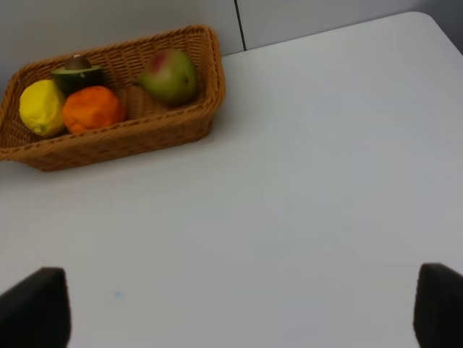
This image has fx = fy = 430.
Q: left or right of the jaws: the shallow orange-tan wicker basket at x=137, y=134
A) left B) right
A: A
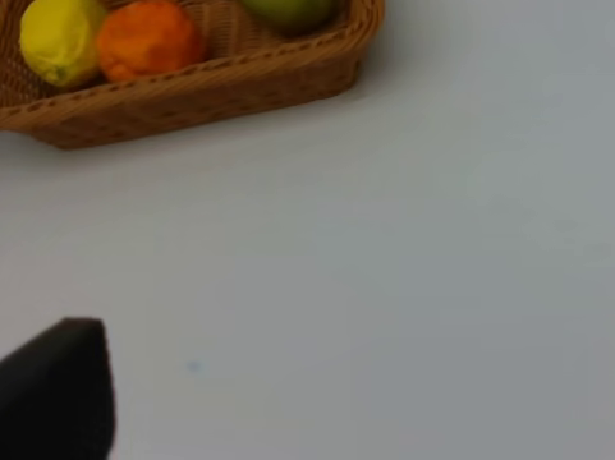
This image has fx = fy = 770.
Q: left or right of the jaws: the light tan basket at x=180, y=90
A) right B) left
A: B
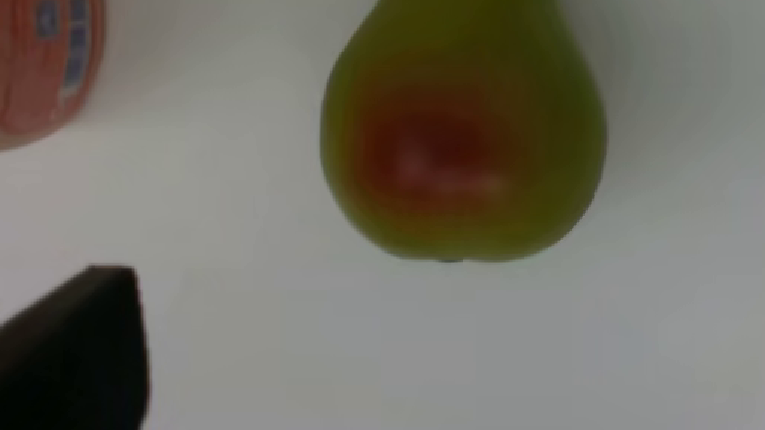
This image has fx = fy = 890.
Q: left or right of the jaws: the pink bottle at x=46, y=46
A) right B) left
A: B
